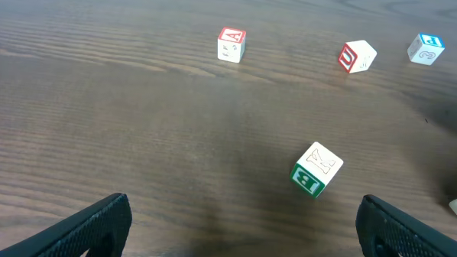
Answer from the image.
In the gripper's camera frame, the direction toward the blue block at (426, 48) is up.
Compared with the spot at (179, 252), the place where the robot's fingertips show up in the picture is higher.
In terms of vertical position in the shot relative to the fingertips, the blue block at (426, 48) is further up.
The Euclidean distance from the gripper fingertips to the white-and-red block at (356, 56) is 11 in.
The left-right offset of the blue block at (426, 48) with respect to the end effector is 10 in right.
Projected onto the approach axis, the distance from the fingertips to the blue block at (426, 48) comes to 11 in.
